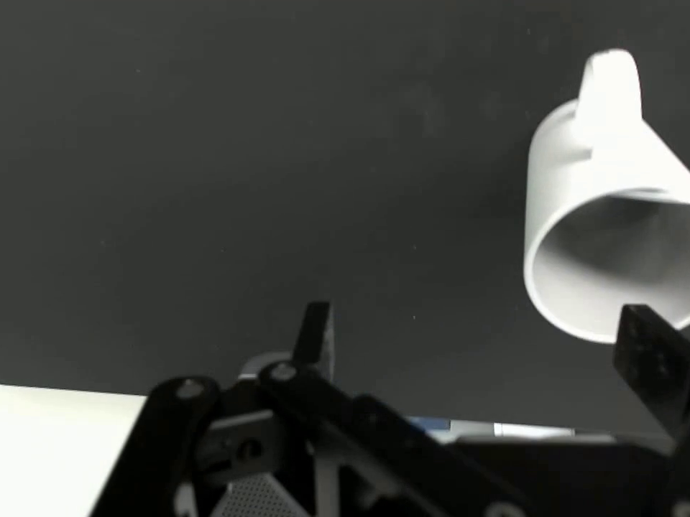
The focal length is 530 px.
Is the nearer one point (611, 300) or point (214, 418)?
point (214, 418)

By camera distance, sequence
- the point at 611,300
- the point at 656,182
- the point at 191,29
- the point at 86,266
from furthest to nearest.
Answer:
the point at 86,266, the point at 191,29, the point at 611,300, the point at 656,182

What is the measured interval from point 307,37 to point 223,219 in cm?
16.1

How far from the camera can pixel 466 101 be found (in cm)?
32.9

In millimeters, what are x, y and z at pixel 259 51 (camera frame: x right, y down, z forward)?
(-55, -133, 343)

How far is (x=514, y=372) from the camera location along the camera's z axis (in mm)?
450

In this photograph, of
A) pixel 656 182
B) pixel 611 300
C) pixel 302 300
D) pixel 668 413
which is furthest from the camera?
pixel 302 300

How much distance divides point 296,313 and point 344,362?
0.222 ft

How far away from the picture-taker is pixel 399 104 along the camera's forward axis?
341mm

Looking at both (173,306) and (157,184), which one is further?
(173,306)

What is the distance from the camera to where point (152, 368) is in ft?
1.855

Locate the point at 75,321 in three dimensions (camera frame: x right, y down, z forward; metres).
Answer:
(-0.269, 0.063, 0.548)

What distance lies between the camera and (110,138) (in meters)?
0.408

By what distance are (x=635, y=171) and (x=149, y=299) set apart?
1.403 ft

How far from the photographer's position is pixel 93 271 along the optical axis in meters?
0.498

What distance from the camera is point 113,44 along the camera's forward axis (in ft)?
1.192

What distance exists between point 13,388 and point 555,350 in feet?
2.396

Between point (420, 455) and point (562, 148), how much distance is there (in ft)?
0.713

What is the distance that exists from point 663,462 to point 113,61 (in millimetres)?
394

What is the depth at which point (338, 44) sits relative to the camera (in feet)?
1.079

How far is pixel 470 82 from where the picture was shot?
32.2cm

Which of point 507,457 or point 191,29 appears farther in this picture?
point 191,29

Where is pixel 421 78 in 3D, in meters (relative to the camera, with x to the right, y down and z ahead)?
(0.048, -0.113, 0.328)
